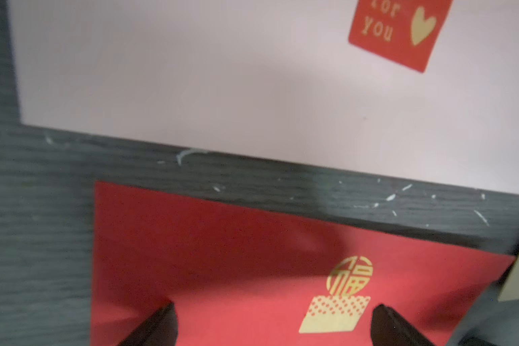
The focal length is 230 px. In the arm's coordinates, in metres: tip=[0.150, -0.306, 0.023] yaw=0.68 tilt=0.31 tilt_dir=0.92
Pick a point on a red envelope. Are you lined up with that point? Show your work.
Red envelope: at (276, 284)
Spot straight below the gripper: (262, 303)
Offset right in the image ~ 0.006 m
Offset up in the image ~ 0.009 m
Image right, in the arm's axes = (cos(yaw), sin(yaw)) = (cos(0.68), sin(0.68)) = (0.778, 0.629)
Image up, in the arm's axes = (-sin(yaw), cos(yaw)) = (-0.629, 0.778)
Move = offset right * image right + offset up * image up = 0.006 * (0.778, 0.629) + 0.009 * (-0.629, 0.778) = (-0.001, 0.011) m
Target = tip + move = (0.150, -0.306) + (-0.001, 0.011) = (0.149, -0.295) m
Distance to move = sqrt((-0.001)**2 + 0.011**2) = 0.011 m
Lined up (within 0.02 m)? 0.011 < 0.02, so yes
